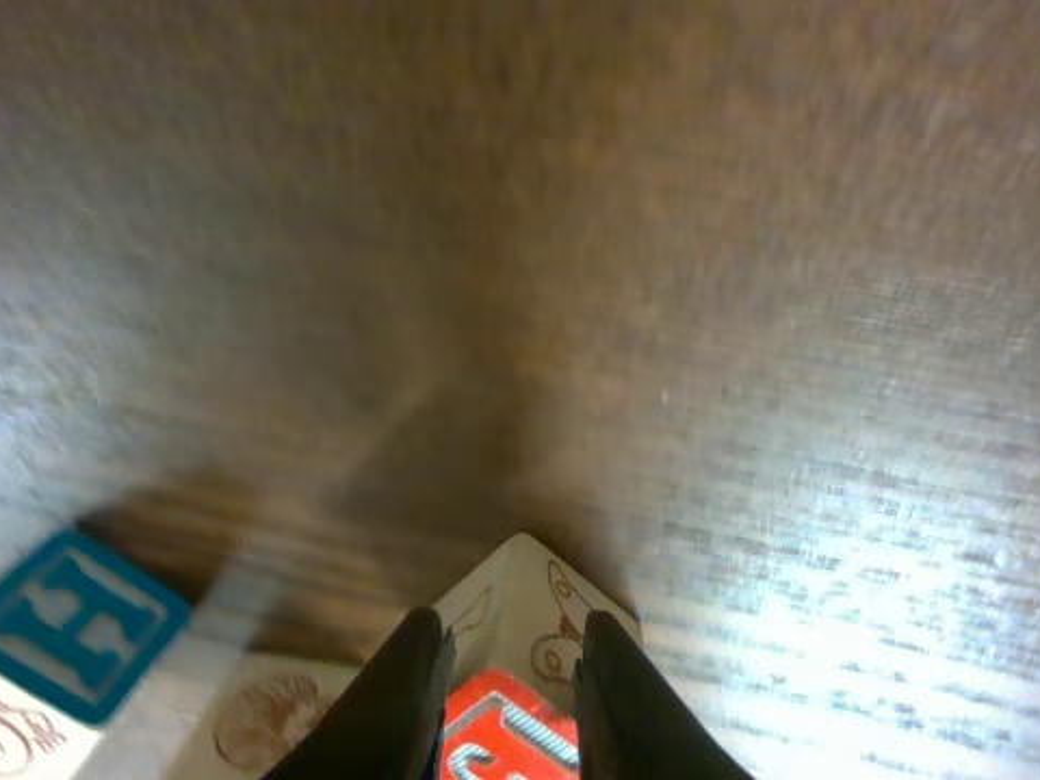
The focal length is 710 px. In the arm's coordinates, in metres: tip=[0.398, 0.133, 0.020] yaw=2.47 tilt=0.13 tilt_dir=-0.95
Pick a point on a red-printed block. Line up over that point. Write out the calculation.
Red-printed block: at (510, 737)
Where the gripper would land: (509, 626)
Offset right in the picture ≈ 0.002 m
Offset up in the picture ≈ -0.012 m
Picture right, in the arm's axes = (cos(yaw), sin(yaw)) = (cos(2.47), sin(2.47)) = (-0.783, 0.622)
Picture up, in the arm's axes = (-sin(yaw), cos(yaw)) = (-0.622, -0.783)
Move = offset right · picture right + offset up · picture up = 0.002 · (-0.783, 0.622) + (-0.012) · (-0.622, -0.783) = (0.006, 0.011) m
New position = tip + move = (0.398, 0.133) + (0.006, 0.011) = (0.404, 0.144) m
Length of the move = √(0.006² + 0.011²) = 0.013 m
Lined up before moving (within 0.02 m)? 0.013 < 0.02, so yes
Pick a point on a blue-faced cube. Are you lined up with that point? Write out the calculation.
Blue-faced cube: at (40, 659)
Where the gripper would land: (509, 626)
Offset right in the picture ≈ -0.077 m
Offset up in the picture ≈ -0.016 m
Picture right, in the arm's axes = (cos(yaw), sin(yaw)) = (cos(2.47), sin(2.47)) = (-0.783, 0.622)
Picture up, in the arm's axes = (-sin(yaw), cos(yaw)) = (-0.622, -0.783)
Move = offset right · picture right + offset up · picture up = -0.077 · (-0.783, 0.622) + (-0.016) · (-0.622, -0.783) = (0.070, -0.035) m
New position = tip + move = (0.398, 0.133) + (0.070, -0.035) = (0.468, 0.098) m
Length of the move = √(0.070² + (-0.035)²) = 0.078 m
Lined up (within 0.02 m)? 0.078 ≥ 0.02, so no
